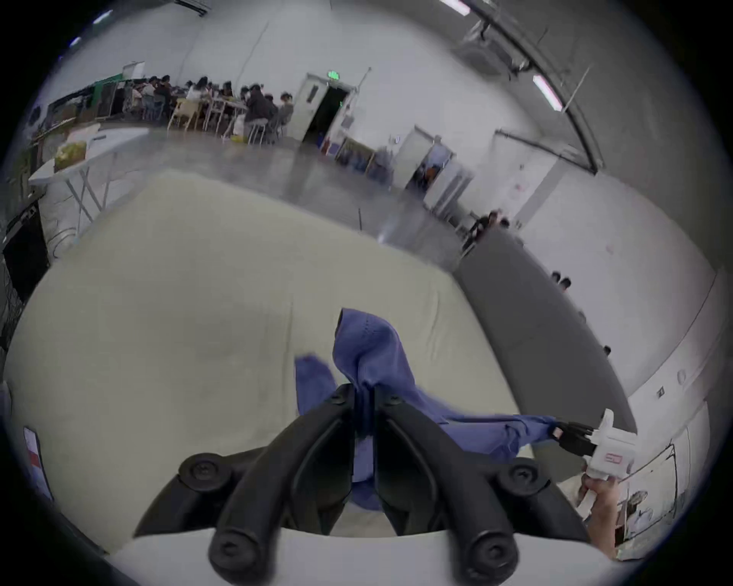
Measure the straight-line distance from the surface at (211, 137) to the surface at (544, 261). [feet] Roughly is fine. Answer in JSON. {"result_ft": 31}
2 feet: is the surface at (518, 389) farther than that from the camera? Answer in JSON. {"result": true}
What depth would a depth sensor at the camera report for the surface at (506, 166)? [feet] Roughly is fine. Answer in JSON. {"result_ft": 20}
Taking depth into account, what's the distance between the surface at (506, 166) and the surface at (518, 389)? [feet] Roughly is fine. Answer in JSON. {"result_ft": 28}
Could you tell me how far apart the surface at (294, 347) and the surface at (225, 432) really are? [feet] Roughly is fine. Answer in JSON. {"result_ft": 1}
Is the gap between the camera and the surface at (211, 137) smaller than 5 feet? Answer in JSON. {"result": false}
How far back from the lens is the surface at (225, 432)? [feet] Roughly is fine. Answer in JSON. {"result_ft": 1}
